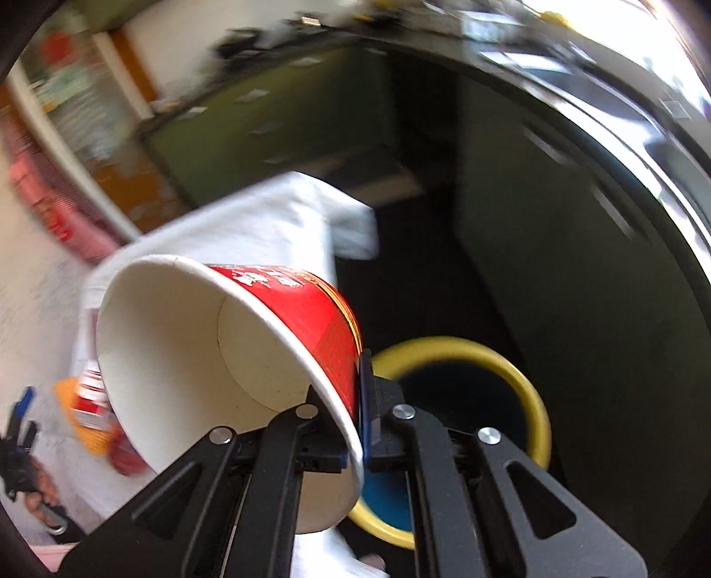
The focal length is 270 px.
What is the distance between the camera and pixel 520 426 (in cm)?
23.8

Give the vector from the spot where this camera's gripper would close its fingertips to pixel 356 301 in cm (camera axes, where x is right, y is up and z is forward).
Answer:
(1.6, 0.0, 92.8)

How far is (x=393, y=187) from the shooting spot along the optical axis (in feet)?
4.33

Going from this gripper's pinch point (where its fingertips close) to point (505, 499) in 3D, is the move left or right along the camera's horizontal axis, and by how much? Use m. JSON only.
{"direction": "right", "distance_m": 0.034}

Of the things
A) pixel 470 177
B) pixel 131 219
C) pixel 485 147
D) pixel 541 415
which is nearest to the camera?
pixel 541 415

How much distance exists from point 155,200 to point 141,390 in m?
1.48

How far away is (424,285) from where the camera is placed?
1.02 m

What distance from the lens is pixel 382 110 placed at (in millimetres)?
1212

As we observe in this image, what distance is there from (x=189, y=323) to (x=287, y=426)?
3.77 inches

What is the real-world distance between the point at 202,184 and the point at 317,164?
0.73m

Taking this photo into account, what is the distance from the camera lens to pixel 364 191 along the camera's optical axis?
53.28 inches

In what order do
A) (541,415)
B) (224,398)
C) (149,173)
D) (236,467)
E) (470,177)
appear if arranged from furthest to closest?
(149,173)
(470,177)
(541,415)
(224,398)
(236,467)

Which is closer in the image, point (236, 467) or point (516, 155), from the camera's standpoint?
point (236, 467)

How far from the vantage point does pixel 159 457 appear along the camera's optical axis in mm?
106

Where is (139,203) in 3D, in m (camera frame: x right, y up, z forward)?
(-1.047, 0.436, 0.991)

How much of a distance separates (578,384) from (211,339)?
2.361 feet

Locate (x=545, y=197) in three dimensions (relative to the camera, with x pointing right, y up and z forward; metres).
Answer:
(0.387, 0.190, 0.424)

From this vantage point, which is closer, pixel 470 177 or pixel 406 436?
pixel 406 436

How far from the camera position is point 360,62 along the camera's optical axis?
103.3 cm

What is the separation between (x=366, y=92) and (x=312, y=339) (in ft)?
5.11

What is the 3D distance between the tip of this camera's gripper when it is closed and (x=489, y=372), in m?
0.21

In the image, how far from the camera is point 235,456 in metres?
0.06

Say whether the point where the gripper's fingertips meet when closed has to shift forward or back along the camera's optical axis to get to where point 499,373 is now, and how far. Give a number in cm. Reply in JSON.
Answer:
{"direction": "forward", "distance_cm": 12.8}

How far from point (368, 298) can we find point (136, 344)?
3.144 ft

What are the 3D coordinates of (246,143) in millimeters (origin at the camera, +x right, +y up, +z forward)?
(-589, 831, 1287)

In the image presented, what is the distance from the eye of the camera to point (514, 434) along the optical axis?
0.813 feet

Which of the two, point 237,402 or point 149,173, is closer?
point 237,402
